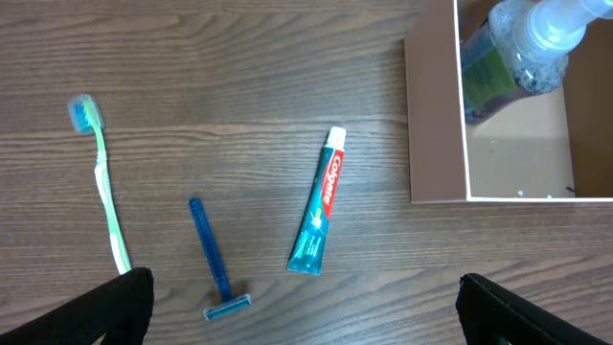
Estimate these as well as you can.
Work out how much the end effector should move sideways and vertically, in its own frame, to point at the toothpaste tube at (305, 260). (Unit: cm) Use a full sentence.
The in-plane displacement from the gripper axis to the toothpaste tube at (305, 260) amounts to 0.2 cm left and 13.5 cm down.
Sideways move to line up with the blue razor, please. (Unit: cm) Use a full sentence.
The left-right offset of the blue razor with respect to the end effector is 6.8 cm left.
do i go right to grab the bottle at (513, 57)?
yep
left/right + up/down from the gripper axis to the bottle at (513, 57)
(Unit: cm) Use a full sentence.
Aligning the claw with the bottle at (513, 57) in the gripper's own frame takes 16.1 cm right and 4.7 cm up.
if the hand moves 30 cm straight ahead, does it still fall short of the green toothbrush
nope
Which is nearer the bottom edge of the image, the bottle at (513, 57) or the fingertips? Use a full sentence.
The fingertips are nearer the bottom of the image than the bottle at (513, 57).
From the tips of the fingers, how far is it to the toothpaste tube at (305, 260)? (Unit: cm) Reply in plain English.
Straight-line range from the fingertips to the toothpaste tube: 21.1 cm.
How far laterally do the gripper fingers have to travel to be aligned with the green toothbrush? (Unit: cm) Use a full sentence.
Measured sideways from the fingers, the position of the green toothbrush is 21.5 cm left.
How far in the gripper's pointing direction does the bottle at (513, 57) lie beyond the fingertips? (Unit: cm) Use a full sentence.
In the pointing direction, the distance still to close between the jaws and the bottle at (513, 57) is 18.5 cm.
